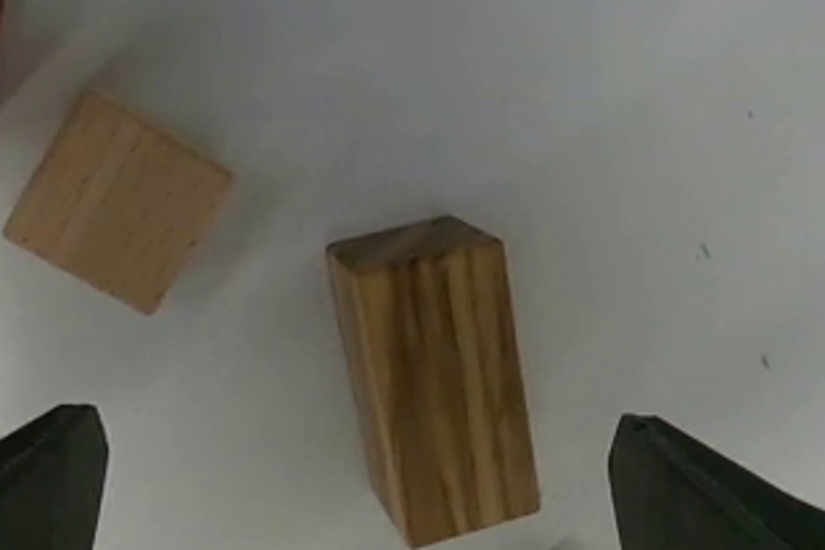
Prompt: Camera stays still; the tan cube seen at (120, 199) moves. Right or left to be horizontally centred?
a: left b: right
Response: b

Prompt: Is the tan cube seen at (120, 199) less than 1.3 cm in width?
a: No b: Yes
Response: a

